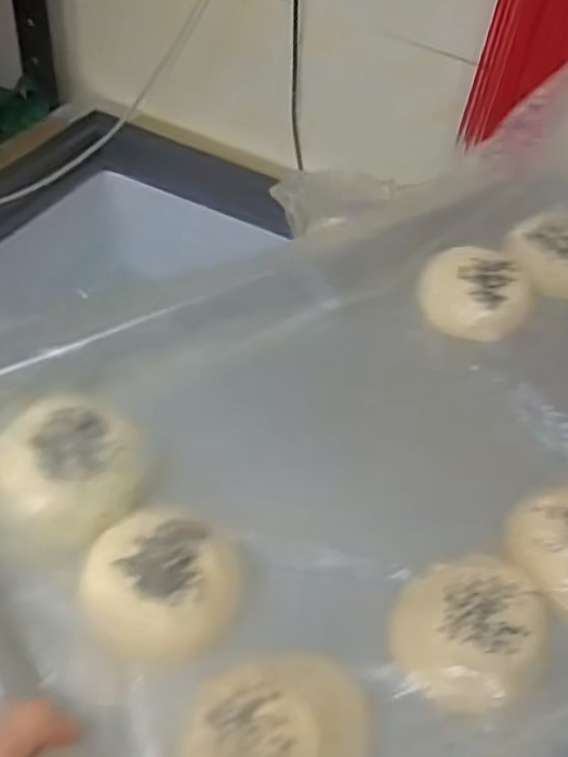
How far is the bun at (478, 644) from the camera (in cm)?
42.3
